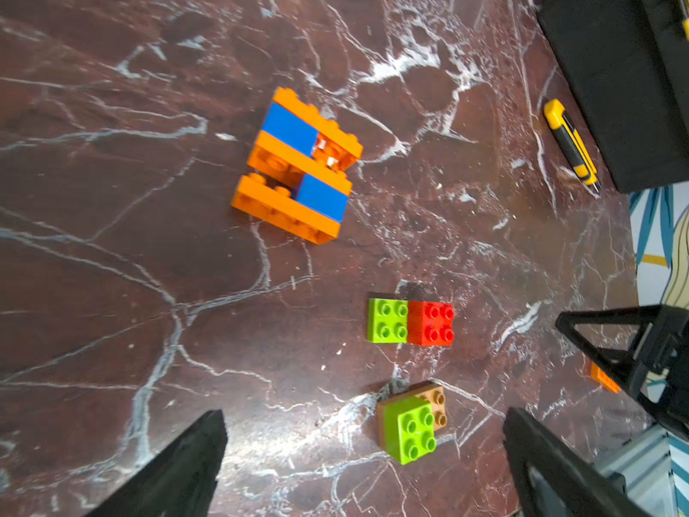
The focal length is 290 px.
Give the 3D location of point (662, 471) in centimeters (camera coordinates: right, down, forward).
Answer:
(54.9, 34.5, 46.1)

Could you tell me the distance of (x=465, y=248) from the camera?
0.29 meters

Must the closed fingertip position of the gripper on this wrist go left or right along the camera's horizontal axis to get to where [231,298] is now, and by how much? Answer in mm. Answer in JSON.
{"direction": "left", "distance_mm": 76}

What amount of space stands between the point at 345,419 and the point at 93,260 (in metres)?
0.18

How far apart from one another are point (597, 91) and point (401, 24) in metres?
0.35

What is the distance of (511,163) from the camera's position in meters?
0.34

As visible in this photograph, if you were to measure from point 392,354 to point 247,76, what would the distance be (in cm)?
22.2

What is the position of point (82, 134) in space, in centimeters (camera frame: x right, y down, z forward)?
(-13.7, -6.1, 16.1)

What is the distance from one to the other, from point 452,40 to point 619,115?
1.036 ft

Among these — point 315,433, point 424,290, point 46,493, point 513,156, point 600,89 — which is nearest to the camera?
point 46,493

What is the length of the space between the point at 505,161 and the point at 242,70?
0.974 feet

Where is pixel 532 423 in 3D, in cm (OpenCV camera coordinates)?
(5.3, 4.4, 7.8)

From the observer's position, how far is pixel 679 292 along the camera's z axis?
1.586ft

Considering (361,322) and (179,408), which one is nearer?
(179,408)

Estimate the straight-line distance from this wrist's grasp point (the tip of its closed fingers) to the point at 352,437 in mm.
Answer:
140

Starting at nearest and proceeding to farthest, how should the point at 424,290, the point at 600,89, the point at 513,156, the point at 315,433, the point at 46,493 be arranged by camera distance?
the point at 46,493, the point at 315,433, the point at 424,290, the point at 513,156, the point at 600,89

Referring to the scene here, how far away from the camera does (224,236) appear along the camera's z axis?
187 mm

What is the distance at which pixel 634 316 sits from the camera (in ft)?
0.69

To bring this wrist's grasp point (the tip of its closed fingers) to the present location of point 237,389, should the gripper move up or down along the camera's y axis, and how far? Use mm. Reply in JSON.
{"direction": "down", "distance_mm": 25}

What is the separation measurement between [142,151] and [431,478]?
310mm

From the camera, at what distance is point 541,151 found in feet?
1.24

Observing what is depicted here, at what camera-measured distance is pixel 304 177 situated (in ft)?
0.60

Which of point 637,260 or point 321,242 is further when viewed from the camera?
point 637,260

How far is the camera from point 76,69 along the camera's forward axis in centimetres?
16.2

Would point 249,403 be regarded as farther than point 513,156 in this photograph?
No

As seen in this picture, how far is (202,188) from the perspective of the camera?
184mm

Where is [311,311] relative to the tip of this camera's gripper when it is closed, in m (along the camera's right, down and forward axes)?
(-0.030, -0.015, 0.114)
